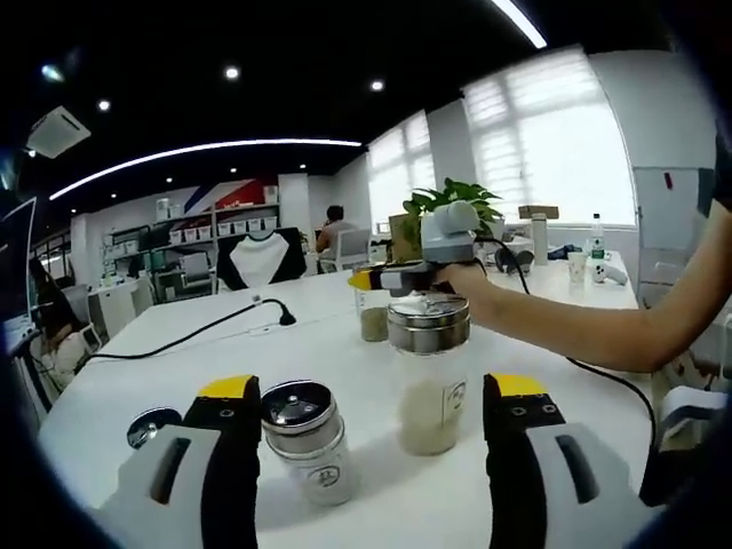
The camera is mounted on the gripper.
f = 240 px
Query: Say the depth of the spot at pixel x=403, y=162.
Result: The camera is 333 cm from the spot at pixel x=403, y=162.
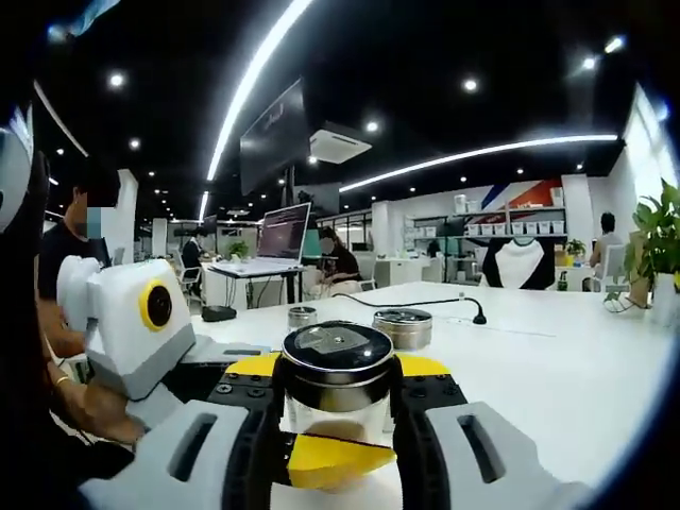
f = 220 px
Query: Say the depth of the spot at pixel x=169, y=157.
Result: The camera is 320 cm from the spot at pixel x=169, y=157.
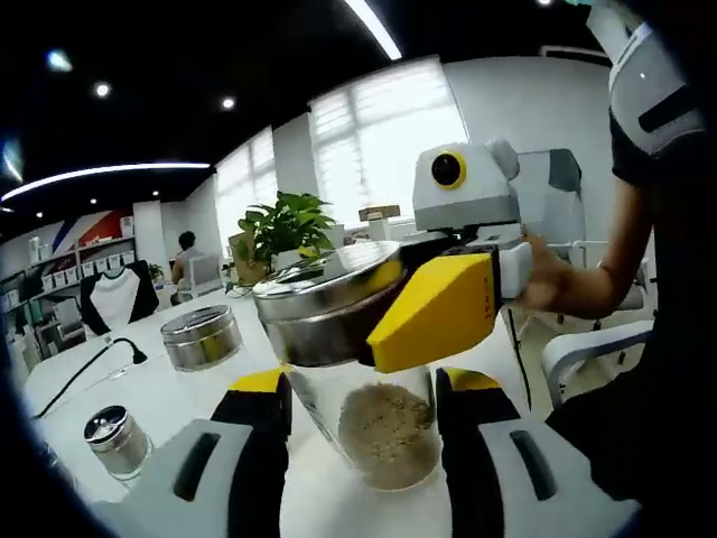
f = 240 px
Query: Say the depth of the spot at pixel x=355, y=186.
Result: The camera is 239 cm from the spot at pixel x=355, y=186.
